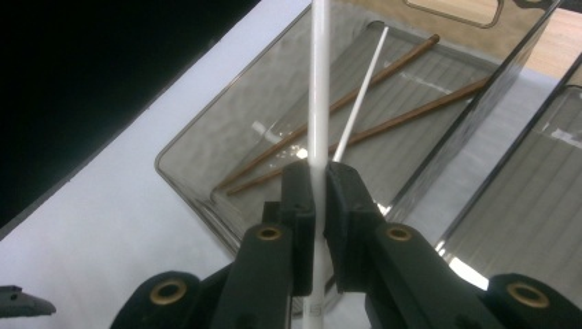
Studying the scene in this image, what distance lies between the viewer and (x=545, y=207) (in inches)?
7.92

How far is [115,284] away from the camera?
0.270 meters

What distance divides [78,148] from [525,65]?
500mm

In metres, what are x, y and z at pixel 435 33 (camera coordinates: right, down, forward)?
(0.138, -0.124, 0.281)

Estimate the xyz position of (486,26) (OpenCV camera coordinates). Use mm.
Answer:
(159, -112, 241)

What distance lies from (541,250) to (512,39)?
0.160 metres

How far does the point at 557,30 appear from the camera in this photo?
0.254 metres

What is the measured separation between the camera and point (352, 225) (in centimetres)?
7.0

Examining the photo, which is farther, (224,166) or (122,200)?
(122,200)

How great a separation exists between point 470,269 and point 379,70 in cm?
18.8

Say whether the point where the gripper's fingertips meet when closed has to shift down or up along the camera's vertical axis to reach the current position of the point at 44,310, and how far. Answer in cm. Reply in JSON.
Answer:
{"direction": "down", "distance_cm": 7.2}

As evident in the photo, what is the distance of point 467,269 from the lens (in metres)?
0.199

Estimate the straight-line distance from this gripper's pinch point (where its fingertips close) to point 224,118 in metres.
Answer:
0.156

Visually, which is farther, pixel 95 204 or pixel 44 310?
pixel 95 204

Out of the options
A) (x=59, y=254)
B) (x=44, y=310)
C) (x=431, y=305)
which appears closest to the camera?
(x=431, y=305)

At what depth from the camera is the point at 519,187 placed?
21.1 centimetres

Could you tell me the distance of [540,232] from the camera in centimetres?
19.6

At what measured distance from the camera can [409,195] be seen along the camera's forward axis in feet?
0.582

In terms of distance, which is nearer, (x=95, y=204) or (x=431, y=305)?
(x=431, y=305)

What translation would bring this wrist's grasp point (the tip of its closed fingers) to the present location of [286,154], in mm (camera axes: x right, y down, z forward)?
(-13, -16, 164)

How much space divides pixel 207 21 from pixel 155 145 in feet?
0.629

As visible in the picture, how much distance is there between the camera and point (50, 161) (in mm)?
379

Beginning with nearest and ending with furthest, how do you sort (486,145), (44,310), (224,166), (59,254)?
(44,310)
(486,145)
(224,166)
(59,254)

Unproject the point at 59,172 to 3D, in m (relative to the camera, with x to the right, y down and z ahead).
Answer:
(-0.303, 0.010, 0.389)

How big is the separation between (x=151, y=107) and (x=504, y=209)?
1.203ft

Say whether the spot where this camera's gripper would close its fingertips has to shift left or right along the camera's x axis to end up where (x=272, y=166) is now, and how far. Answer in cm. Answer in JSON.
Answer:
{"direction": "left", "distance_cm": 2.6}

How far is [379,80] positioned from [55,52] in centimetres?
36.5
